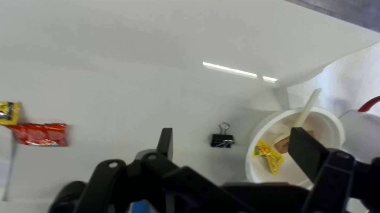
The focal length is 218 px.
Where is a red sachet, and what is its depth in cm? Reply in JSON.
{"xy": [41, 135], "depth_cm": 27.7}
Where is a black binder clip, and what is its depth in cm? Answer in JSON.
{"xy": [222, 140], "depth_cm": 33.3}
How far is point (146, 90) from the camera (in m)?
0.292
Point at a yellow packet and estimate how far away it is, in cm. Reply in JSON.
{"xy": [269, 156], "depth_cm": 35.6}
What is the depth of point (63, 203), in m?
0.280
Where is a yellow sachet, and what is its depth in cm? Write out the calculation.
Pixel: (9, 113)
Edge pixels: (10, 101), (10, 124)
Size in pixels = 124 - 101 = 23 px
Actual size ≈ 2.8 cm
Depth = focal length × actual size / size in pixels = 218 × 2.8 / 23 = 26.5 cm
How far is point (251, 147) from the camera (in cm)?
29.0
